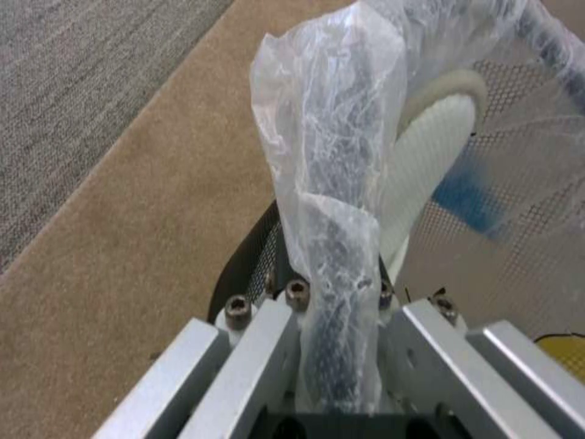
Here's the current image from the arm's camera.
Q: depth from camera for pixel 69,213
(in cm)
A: Around 37.3cm
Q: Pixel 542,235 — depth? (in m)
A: Around 0.177m
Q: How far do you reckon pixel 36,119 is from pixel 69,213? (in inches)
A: Around 5.1in
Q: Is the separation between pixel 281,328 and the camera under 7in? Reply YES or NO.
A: YES
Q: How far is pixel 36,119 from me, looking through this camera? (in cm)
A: Around 40.9cm
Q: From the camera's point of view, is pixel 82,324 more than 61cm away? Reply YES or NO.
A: NO
